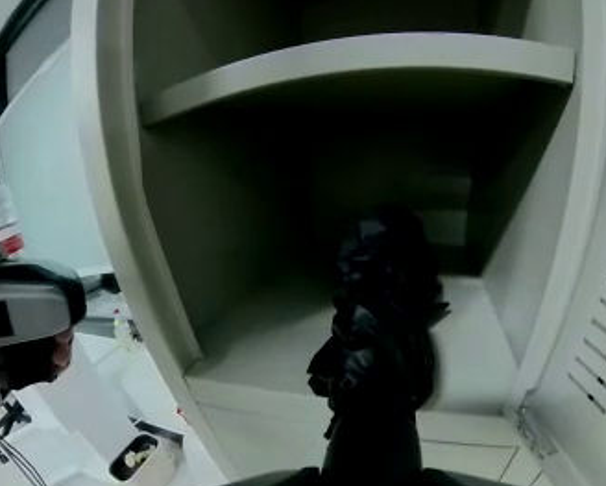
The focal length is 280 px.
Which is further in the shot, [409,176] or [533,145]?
[409,176]

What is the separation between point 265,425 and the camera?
7.56 inches

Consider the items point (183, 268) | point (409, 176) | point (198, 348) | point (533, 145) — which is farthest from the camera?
point (409, 176)

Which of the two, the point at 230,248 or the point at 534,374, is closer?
the point at 534,374

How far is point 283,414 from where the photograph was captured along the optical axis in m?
0.18

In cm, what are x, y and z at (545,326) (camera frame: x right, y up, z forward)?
(11.3, -3.2, 9.6)

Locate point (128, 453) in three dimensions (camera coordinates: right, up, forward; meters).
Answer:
(-0.920, -0.926, 1.044)

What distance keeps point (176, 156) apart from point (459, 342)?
291 millimetres

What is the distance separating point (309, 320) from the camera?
26.8 cm

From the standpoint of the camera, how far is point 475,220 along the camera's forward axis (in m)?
0.39

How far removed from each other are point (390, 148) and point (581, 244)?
0.44 metres

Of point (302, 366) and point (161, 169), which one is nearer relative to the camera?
point (302, 366)

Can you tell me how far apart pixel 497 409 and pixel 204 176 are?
31.5 cm

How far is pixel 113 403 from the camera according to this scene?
1291 mm

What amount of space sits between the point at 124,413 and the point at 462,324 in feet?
5.72

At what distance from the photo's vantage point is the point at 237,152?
33.5cm

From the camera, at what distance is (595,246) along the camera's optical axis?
82mm

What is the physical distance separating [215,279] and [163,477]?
4.319 feet

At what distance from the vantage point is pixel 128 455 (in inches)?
40.63

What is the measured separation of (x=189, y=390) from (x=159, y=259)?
0.360ft

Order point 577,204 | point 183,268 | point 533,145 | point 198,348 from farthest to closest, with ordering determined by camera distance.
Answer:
1. point 183,268
2. point 198,348
3. point 533,145
4. point 577,204

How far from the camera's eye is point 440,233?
1.596 feet

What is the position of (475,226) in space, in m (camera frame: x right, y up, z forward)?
(0.255, 0.038, 0.381)
